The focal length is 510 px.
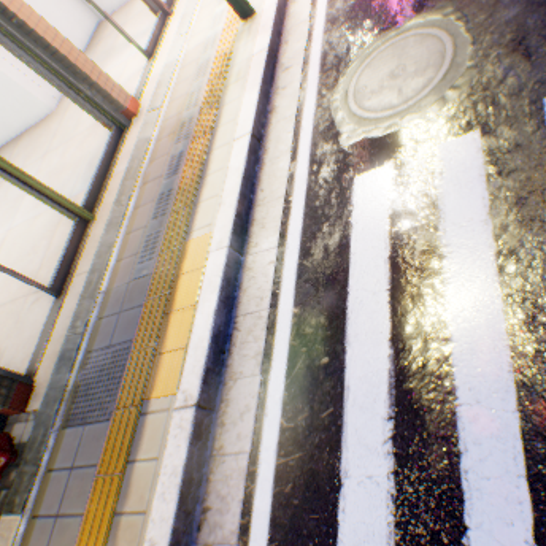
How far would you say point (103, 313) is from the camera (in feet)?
17.0

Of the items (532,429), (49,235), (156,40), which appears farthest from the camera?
(156,40)

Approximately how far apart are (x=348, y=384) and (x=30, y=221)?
20.2 feet

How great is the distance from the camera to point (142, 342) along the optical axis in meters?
4.52

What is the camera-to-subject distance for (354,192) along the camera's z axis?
13.3 ft

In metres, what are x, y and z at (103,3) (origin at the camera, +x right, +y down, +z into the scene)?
(-3.33, -5.45, 10.90)

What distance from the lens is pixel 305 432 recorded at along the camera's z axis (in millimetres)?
3264

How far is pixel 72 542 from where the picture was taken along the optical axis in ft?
12.7

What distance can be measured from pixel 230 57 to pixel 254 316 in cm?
373

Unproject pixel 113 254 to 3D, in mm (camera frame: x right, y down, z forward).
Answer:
(-1642, -194, 5678)

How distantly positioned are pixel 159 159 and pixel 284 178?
2033mm

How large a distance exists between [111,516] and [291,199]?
9.21ft

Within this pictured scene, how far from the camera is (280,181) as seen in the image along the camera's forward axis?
4.77 m

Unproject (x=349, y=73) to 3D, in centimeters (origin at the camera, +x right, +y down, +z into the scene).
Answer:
(78, -196, 494)

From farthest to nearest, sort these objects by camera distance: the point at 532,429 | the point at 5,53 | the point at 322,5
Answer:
the point at 5,53 > the point at 322,5 > the point at 532,429

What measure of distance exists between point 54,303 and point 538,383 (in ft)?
16.6

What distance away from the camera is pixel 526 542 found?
2183 mm

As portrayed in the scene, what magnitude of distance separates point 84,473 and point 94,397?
651mm

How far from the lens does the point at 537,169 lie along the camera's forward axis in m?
3.07

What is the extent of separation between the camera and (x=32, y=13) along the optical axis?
6.26 metres

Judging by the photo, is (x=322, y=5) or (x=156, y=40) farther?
(x=156, y=40)

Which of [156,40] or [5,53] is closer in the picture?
[156,40]

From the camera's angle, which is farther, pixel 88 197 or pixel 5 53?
pixel 5 53
